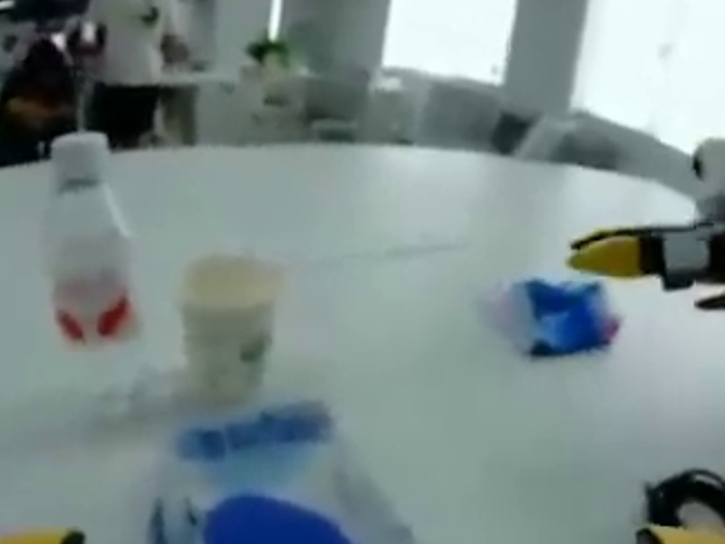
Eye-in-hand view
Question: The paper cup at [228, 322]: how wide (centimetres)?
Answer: 5.6cm

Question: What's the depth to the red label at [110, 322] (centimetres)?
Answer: 24.2cm

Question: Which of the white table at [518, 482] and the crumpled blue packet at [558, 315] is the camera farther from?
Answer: the crumpled blue packet

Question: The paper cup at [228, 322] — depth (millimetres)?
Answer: 267mm

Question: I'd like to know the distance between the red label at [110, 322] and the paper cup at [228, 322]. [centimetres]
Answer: 7.0cm

